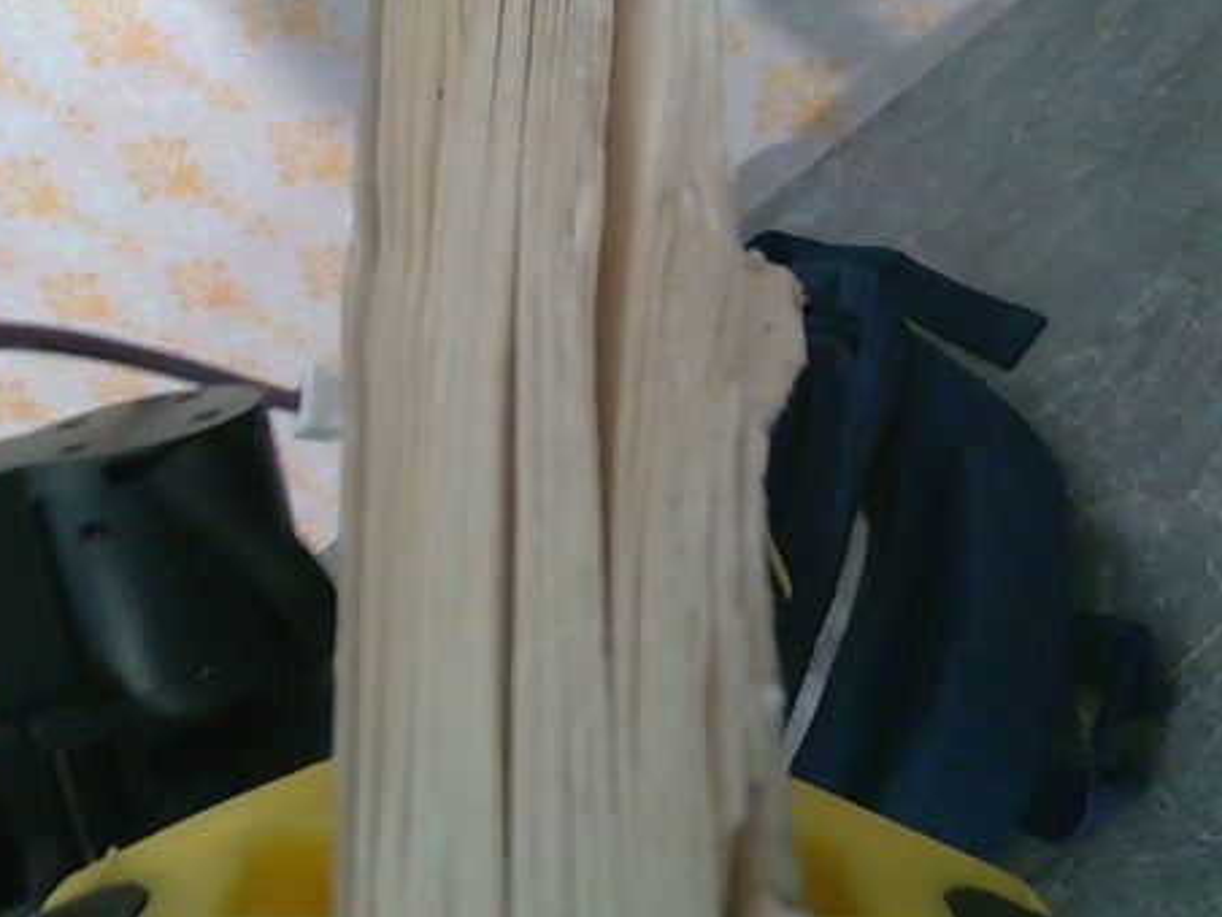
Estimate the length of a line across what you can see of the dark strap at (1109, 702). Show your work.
Actual size ≈ 6.6 cm
Edges: (1079, 830), (1129, 620)
Size in the image = √((1129 - 1079)² + (830 - 620)²) = 216 px
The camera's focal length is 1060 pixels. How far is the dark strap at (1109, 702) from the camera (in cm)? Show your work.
Depth = focal length × actual size / size in the image = 1060 × 6.6 / 216 = 32.4 cm
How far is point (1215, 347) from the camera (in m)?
0.36
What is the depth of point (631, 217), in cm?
6.4
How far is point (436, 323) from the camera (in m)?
0.06
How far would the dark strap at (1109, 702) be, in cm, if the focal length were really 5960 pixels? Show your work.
Depth = focal length × actual size / size in the image = 5960 × 6.6 / 216 = 182.1 cm
